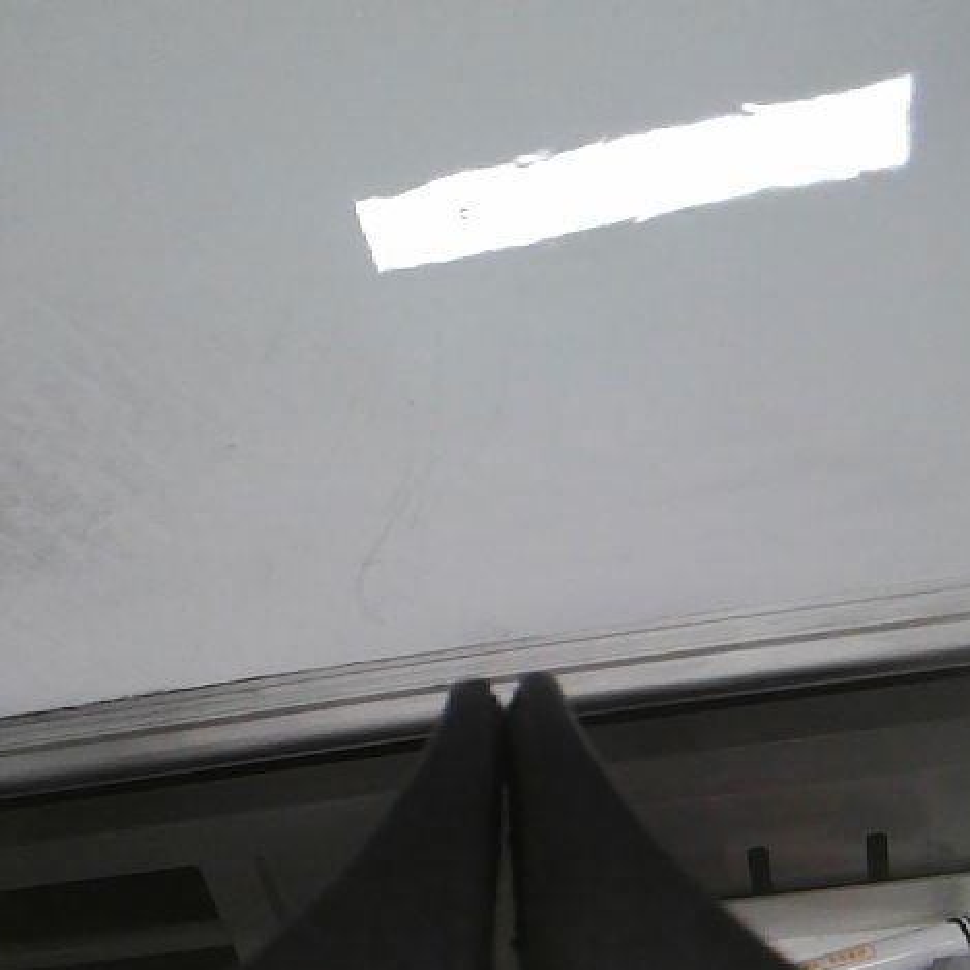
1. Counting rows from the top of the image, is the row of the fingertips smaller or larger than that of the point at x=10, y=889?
Smaller.
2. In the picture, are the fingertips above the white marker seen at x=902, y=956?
Yes.
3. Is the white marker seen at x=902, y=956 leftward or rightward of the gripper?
Right.
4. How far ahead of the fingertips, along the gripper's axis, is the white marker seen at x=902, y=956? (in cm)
Approximately 16.0 centimeters.
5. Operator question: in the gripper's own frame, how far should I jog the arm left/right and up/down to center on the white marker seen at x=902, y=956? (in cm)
13.4 centimeters right, then 19.7 centimeters down.
